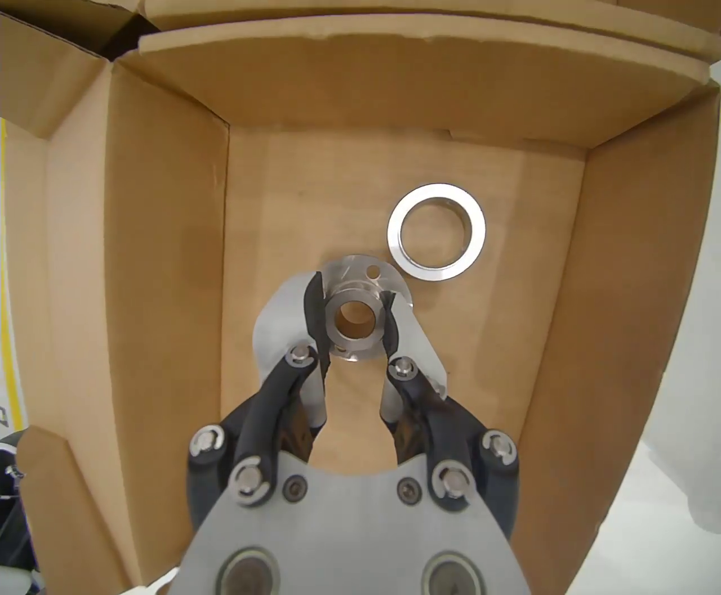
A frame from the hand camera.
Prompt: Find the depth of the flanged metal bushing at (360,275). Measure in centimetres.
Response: Around 12.8 centimetres.

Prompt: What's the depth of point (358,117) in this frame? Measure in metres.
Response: That's 0.134 metres.

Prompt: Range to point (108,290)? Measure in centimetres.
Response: I'd estimate 12.2 centimetres.

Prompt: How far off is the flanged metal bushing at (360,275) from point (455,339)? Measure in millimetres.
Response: Roughly 70 millimetres.

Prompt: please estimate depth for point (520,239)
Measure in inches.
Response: Roughly 5.5 inches from the viewpoint.

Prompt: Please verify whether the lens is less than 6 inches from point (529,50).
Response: Yes.

